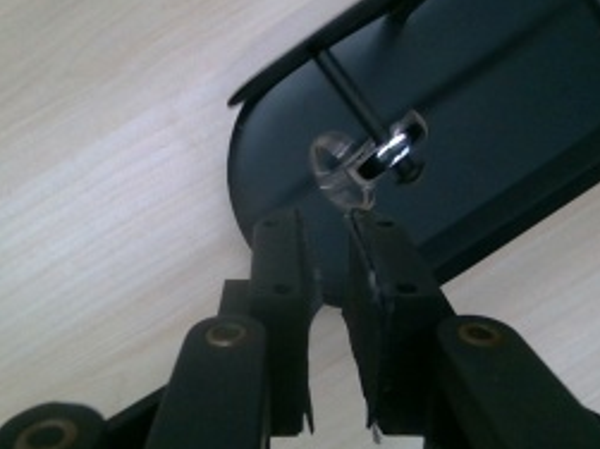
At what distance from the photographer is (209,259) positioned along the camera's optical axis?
307mm

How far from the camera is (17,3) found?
28.9 cm

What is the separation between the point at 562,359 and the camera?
0.330 metres

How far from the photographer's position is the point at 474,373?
0.066m

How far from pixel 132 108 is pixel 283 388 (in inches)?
10.01

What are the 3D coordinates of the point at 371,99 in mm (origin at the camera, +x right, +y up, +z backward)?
(42, 74, -309)

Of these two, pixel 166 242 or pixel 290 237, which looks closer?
pixel 290 237

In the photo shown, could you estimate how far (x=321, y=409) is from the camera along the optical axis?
31.7cm

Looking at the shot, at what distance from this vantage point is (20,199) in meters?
0.296

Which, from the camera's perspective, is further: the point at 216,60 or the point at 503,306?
the point at 503,306

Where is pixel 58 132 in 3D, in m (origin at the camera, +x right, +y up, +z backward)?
(-0.141, 0.054, -0.296)

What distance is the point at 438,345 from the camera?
0.242 ft

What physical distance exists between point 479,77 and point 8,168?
0.930ft

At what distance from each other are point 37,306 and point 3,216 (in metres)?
0.057

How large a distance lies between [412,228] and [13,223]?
0.776 ft

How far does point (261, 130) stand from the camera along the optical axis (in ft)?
0.999

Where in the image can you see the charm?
[359, 158]

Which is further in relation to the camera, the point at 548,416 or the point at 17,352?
the point at 17,352
